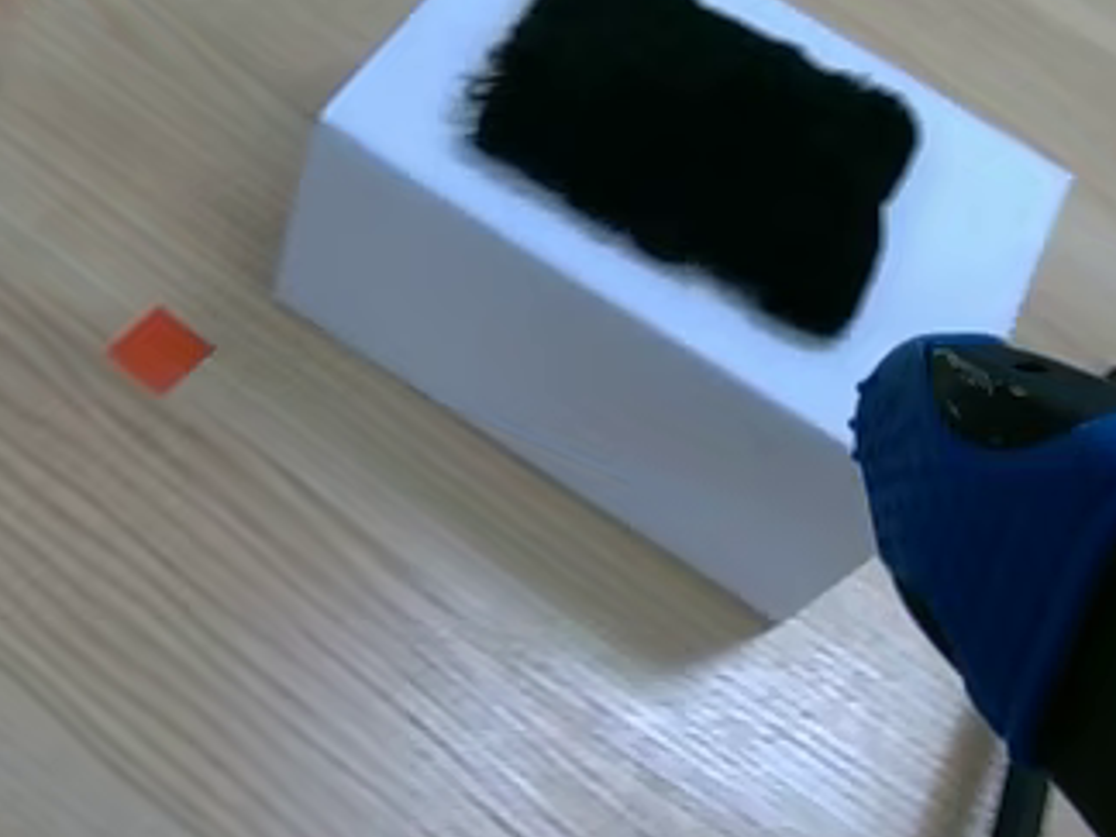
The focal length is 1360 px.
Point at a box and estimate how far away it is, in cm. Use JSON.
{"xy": [673, 404], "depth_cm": 29.6}
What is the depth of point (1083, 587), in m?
0.087
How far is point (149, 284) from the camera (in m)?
0.350
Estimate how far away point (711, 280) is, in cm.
29.0
